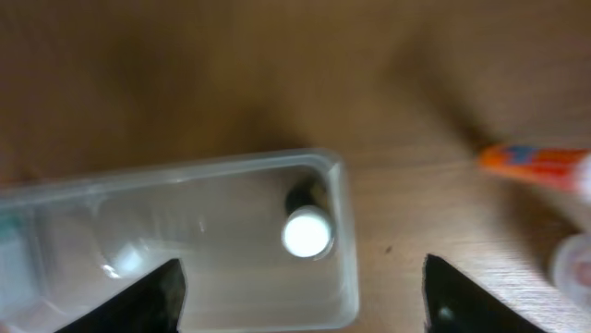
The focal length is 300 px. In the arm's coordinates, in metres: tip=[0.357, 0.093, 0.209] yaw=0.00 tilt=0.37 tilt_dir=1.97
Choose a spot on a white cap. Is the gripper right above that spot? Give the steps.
White cap: at (307, 235)
Going straight down, the gripper lands at: (325, 181)
Error right in the picture ≈ -0.006 m
Error up in the picture ≈ -0.021 m
Picture right, in the arm's axes = (cos(yaw), sin(yaw)) = (cos(0.00), sin(0.00)) = (1.000, 0.000)
Picture up, in the arm's axes = (-sin(yaw), cos(yaw)) = (0.000, 1.000)
Move = error right × picture right + error up × picture up = -0.006 × (1.000, 0.000) + (-0.021) × (0.000, 1.000) = (-0.006, -0.021) m
New position = tip + move = (0.357, 0.093) + (-0.006, -0.021) = (0.351, 0.072) m
Distance to move = √((-0.006)² + (-0.021)²) = 0.022 m
Lined up (within 0.02 m)? 0.022 ≥ 0.02, so no
